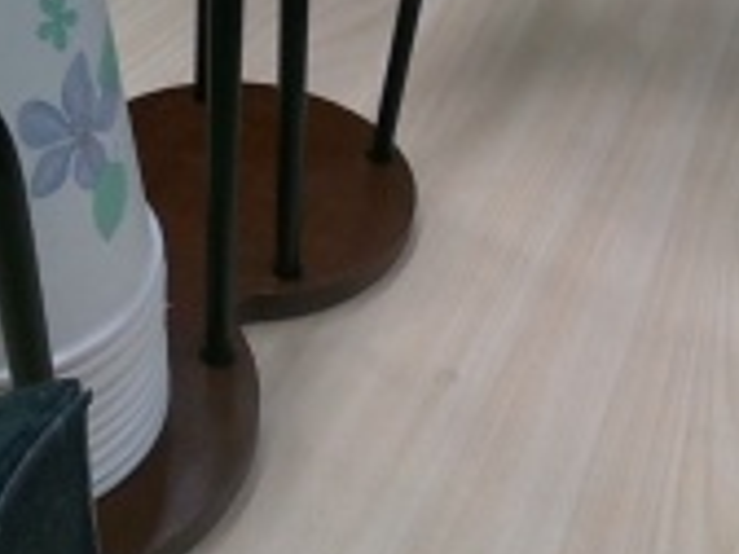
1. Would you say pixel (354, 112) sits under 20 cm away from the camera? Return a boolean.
false
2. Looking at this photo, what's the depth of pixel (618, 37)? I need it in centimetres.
41.8 cm
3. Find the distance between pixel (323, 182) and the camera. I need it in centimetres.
29.7 cm
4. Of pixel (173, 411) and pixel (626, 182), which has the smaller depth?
pixel (173, 411)
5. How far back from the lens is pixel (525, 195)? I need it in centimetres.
32.4 cm
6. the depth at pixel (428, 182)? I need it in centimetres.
32.3 cm
